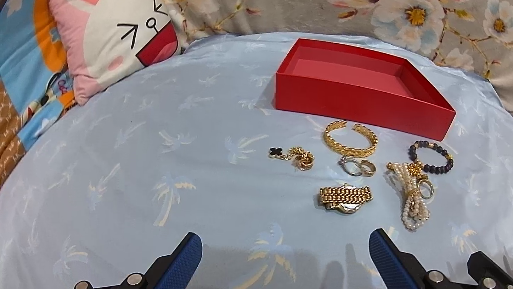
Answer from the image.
Question: Camera stays still; the gold watch seen at (345, 199) moves. Right or left to be horizontally centred?
Answer: left

Question: From what you can see, is the gold watch seen at (345, 199) narrow enough to fit between fingers opened to 2 in? Answer yes or no.
Answer: yes

Question: Up or down in the image: which way must the gold watch seen at (345, 199) move to reach the gold cuff seen at (350, 143)?
Answer: up

Question: To bring the empty red box seen at (358, 95) over to the gold cuff seen at (350, 143), does the robot need to move it down or up in the image?
Answer: down

